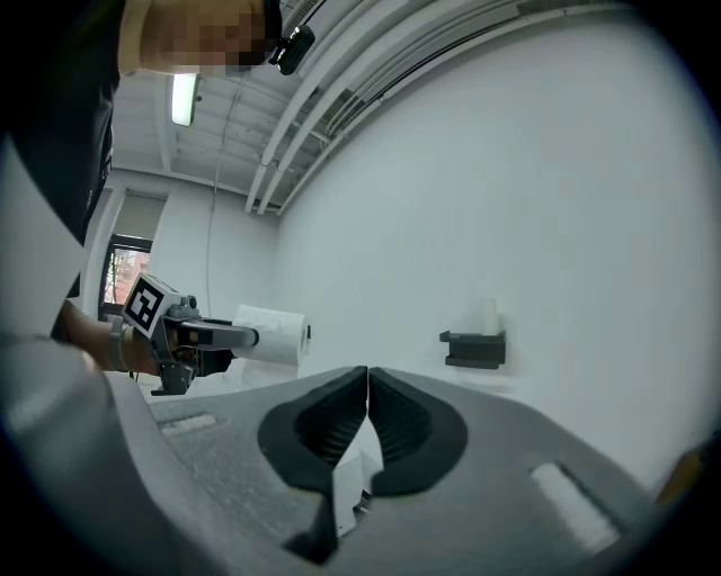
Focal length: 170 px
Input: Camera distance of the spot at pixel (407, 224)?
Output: 0.695 metres.
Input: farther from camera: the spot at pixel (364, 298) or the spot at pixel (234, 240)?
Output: The spot at pixel (234, 240).
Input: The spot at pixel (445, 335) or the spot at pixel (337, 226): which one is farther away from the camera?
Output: The spot at pixel (337, 226).
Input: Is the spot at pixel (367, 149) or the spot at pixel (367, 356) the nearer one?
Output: The spot at pixel (367, 356).
